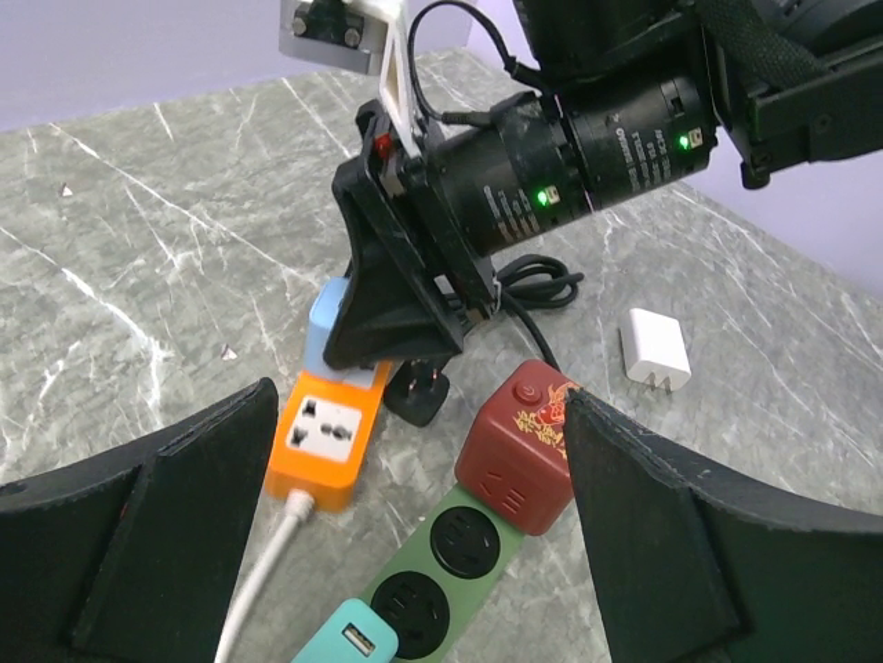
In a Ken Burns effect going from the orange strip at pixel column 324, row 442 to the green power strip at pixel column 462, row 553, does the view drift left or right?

right

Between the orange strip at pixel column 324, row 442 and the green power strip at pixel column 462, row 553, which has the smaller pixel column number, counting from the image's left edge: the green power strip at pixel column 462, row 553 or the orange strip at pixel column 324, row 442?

the orange strip

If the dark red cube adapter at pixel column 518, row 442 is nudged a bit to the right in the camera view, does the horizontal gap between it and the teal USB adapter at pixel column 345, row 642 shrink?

no

